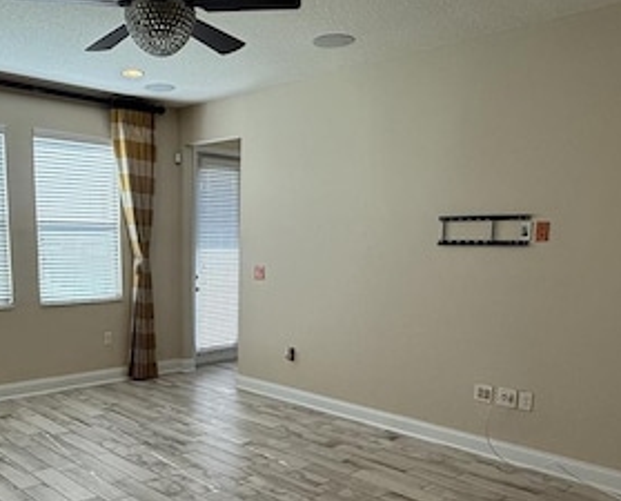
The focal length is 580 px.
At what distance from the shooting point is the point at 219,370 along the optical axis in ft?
19.8

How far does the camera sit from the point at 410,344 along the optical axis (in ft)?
14.1

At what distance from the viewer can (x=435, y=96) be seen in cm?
426

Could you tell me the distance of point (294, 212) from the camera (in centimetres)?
496

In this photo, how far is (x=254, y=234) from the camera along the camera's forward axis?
5233 mm

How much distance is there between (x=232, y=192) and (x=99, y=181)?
1647 millimetres

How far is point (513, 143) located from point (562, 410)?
1593 mm

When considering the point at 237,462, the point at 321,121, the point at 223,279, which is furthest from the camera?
the point at 223,279

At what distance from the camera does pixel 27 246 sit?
4.62 m

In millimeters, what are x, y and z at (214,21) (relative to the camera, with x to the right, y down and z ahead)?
(-598, -1272, 3543)

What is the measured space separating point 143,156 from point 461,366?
130 inches

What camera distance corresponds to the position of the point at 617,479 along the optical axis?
3488mm

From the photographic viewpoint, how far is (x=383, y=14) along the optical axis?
143 inches

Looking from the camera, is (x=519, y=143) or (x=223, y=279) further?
(x=223, y=279)

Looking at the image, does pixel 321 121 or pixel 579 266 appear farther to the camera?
pixel 321 121

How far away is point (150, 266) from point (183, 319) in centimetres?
71

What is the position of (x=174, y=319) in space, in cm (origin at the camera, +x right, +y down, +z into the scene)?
(-144, 72, 585)

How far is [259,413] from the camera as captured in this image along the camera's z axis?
453cm

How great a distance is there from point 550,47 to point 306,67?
1557 millimetres

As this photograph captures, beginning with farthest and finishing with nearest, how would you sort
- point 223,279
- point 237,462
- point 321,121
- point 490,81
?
point 223,279 > point 321,121 > point 490,81 > point 237,462

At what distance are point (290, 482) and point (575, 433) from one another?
1.66 meters

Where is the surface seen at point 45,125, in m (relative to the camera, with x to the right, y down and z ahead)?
(-2.27, -1.06, 4.79)

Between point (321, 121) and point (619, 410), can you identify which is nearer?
point (619, 410)
